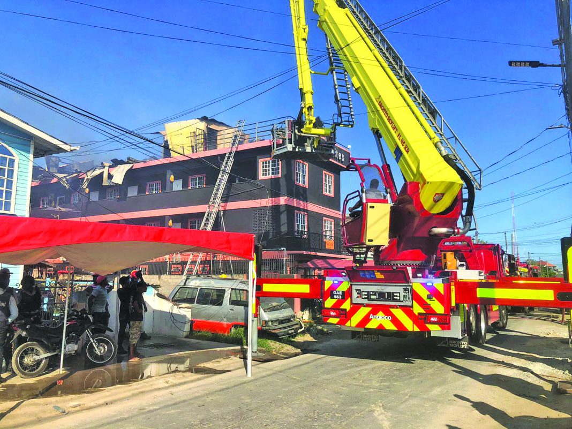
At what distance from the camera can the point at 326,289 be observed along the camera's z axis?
9359 millimetres

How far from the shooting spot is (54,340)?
8.28m

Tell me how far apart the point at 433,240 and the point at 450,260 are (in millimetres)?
2498

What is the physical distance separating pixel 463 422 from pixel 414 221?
4481 mm

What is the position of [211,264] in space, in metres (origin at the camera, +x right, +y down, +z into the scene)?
(-4.18, 2.79, 23.58)

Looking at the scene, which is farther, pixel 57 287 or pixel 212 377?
pixel 57 287

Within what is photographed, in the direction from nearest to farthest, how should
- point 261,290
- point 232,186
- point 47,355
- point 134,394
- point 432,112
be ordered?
point 134,394, point 47,355, point 261,290, point 432,112, point 232,186

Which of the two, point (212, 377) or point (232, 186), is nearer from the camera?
point (212, 377)

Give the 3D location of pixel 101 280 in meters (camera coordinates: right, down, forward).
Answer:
(-4.18, 1.51, 9.55)

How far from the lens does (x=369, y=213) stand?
9.23 meters

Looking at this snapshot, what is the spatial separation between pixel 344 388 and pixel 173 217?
2494 centimetres

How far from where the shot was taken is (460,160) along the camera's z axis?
10.1 metres

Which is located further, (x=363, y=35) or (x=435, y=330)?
(x=363, y=35)

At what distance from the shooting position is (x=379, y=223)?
30.3 feet

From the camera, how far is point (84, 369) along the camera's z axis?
27.4 feet

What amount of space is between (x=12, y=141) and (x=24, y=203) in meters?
2.31

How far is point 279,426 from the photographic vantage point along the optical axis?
5.23 metres

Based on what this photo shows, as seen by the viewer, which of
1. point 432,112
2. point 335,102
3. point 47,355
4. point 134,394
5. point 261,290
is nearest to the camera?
point 134,394

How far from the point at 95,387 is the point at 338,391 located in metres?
4.05

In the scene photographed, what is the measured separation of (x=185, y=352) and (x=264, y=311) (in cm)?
288

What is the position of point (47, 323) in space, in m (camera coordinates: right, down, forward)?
(-5.40, 2.46, 9.54)

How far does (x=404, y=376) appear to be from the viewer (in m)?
7.83

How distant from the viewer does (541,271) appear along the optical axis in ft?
98.7
